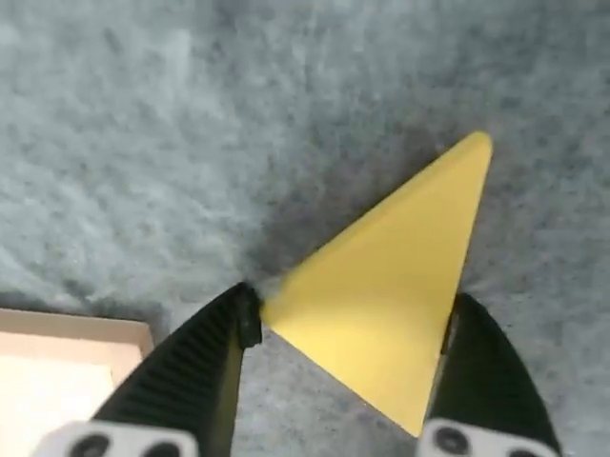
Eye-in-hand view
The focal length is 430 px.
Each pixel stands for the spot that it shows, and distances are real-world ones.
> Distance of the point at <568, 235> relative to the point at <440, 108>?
It's about 4.5 cm.
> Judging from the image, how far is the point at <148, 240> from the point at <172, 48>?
It's about 4.7 cm.
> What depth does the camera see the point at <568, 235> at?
That's 10.1 cm.
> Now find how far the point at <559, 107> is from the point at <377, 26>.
Around 4.0 cm.
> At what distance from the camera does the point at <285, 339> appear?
12.4 cm from the camera.
